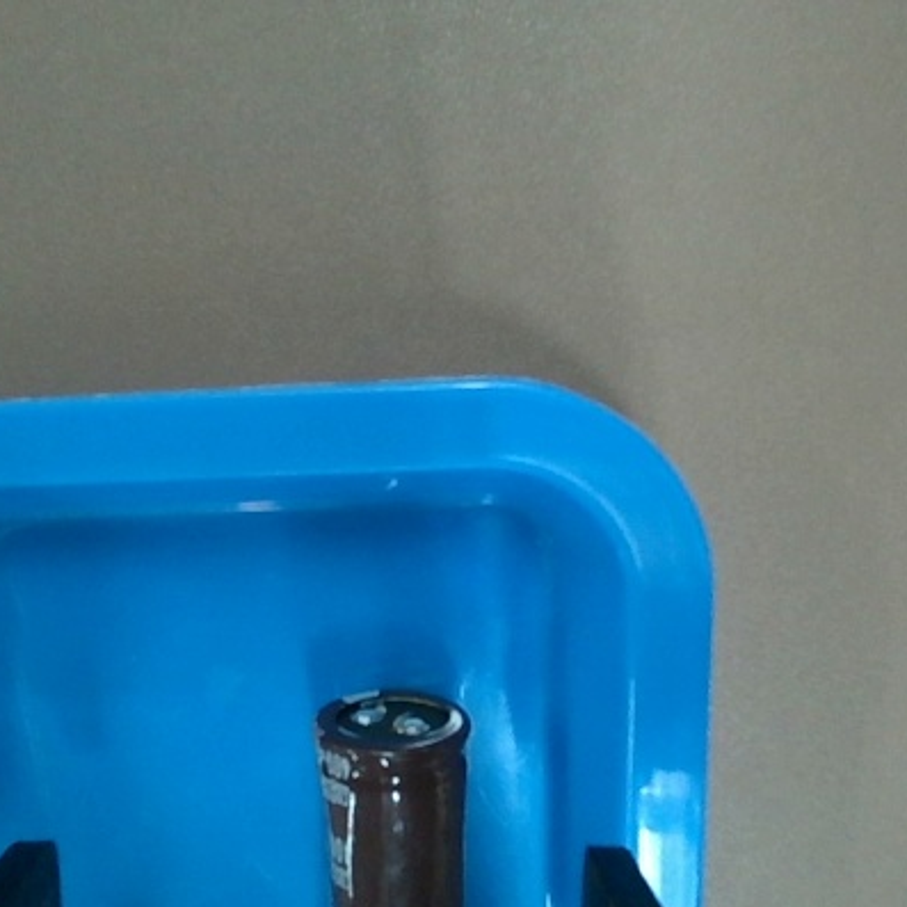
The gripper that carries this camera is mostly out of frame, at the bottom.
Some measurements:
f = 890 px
**Question:** With respect to the TCP, which is closer, the tray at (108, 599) or the dark brown capacitor at (394, 766)? Format: JSON
**Answer:** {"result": "dark brown capacitor"}

